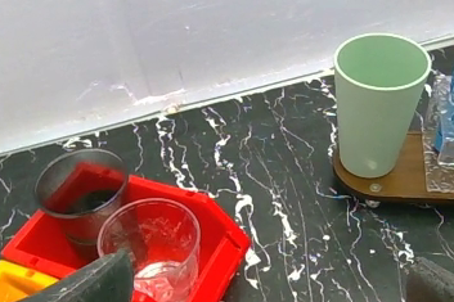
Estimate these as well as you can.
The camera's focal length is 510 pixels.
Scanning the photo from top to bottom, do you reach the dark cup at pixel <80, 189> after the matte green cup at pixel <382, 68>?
yes
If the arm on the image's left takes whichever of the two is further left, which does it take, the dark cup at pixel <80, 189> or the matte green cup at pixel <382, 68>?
the dark cup
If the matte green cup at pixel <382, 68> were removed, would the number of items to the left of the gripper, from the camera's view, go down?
no
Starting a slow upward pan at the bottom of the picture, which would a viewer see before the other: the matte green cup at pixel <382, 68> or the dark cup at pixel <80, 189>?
the dark cup
